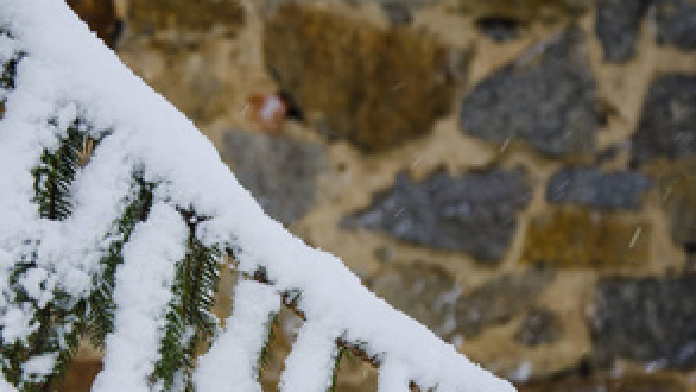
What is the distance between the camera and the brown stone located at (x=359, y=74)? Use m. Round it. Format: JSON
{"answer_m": 1.5}
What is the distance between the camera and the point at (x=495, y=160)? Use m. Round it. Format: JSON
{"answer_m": 1.5}
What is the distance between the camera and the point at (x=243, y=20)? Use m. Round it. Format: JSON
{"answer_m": 1.4}
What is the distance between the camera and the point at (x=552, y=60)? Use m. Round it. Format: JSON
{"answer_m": 1.5}
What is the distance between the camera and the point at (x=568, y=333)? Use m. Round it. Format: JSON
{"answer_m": 1.6}
